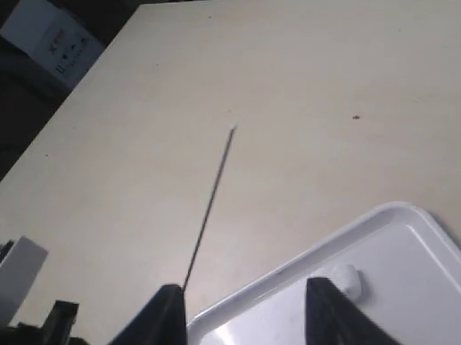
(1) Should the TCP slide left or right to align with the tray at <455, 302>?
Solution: Right
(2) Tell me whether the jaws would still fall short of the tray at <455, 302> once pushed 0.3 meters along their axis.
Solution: No
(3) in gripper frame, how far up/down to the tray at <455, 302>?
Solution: Down: 0.125 meters
